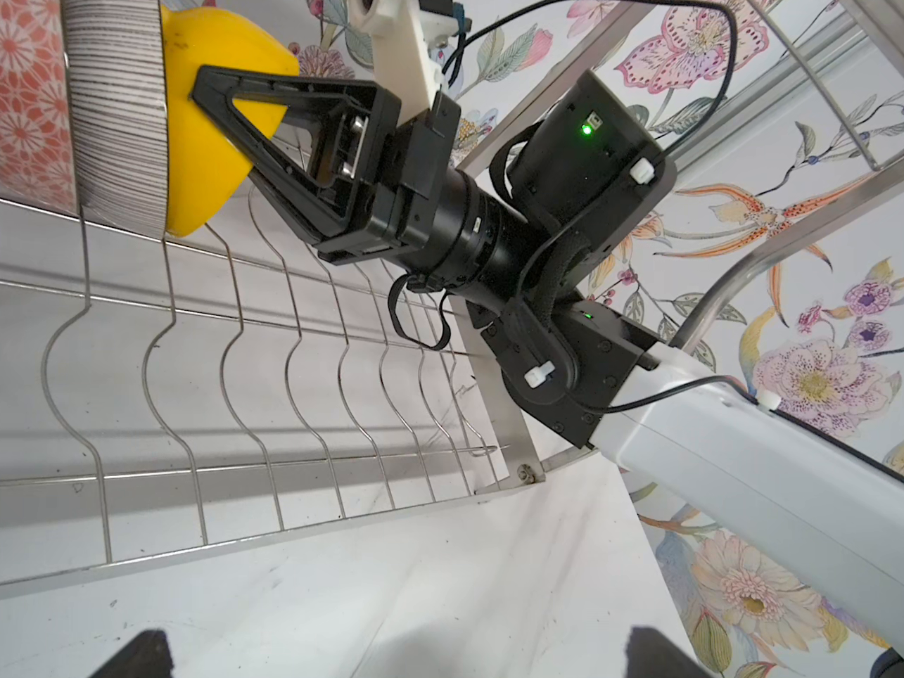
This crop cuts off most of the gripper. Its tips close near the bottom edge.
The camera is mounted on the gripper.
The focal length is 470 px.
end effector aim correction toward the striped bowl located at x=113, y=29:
left by 0.11 m / up by 0.12 m
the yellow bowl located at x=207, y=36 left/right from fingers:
left by 0.08 m
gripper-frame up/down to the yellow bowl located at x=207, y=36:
up by 0.12 m
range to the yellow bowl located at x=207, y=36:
0.21 m
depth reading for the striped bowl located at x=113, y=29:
0.18 m
